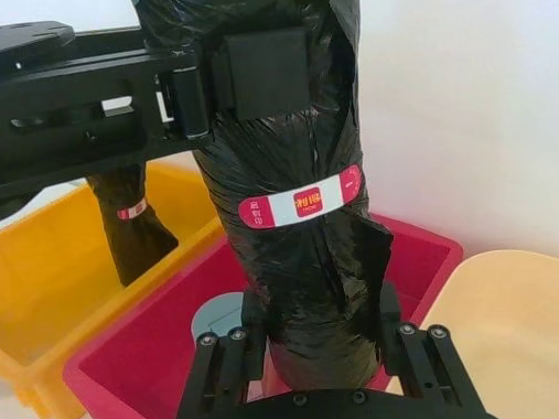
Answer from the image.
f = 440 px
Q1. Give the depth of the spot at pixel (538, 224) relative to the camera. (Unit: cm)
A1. 31.7 cm

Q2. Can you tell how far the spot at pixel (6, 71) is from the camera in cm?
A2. 8.7 cm

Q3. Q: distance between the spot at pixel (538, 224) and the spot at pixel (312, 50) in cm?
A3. 29.8 cm

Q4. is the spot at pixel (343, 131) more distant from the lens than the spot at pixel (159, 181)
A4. no

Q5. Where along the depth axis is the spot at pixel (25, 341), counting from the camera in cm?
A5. 38.0 cm

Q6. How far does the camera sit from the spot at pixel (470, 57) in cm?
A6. 28.5 cm

